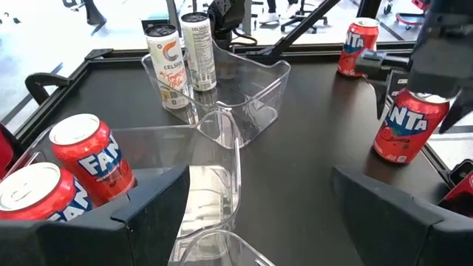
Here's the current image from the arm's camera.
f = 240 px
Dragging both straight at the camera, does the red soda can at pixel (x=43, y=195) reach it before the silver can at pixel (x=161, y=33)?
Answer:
yes
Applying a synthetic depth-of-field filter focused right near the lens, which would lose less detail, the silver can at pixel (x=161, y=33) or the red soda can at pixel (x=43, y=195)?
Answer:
the red soda can
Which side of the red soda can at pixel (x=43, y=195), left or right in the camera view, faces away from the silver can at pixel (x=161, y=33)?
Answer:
left
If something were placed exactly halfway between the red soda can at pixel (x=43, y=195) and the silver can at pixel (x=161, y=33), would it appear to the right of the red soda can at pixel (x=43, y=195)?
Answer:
yes
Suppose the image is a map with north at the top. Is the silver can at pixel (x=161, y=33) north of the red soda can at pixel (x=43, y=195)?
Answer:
yes
